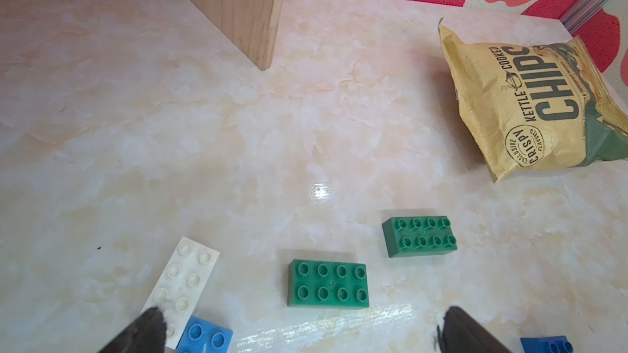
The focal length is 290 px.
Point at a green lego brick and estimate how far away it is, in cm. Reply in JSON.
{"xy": [324, 284], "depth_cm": 23.3}
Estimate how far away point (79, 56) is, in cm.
30.0
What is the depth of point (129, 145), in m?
0.269
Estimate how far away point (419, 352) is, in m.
0.244
